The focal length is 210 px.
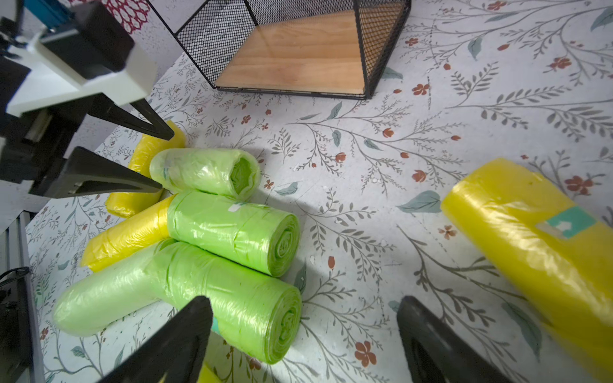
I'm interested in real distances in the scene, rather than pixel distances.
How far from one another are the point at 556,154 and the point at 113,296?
39.9 cm

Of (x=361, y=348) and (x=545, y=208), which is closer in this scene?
(x=545, y=208)

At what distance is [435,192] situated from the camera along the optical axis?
0.180 meters

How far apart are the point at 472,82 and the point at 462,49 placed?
0.051m

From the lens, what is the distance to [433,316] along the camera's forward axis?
0.079m

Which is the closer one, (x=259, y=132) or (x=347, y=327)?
(x=347, y=327)

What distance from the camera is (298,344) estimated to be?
16.8 cm

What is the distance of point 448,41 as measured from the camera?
0.812 feet

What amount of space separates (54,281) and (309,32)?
1.771 ft

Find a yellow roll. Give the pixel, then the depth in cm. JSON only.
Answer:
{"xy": [517, 232], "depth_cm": 11.5}

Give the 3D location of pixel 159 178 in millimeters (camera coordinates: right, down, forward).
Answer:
(-184, -10, 272)

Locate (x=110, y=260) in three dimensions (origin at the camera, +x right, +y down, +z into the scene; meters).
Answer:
(-0.221, 0.078, 0.244)

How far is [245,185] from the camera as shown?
0.239 meters

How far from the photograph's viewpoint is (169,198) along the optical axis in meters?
0.238

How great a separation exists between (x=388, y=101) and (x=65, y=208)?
2.010ft

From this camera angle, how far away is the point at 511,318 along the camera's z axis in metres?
0.131

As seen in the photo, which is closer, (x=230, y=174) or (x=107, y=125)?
(x=230, y=174)

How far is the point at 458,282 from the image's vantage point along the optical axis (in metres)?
0.148
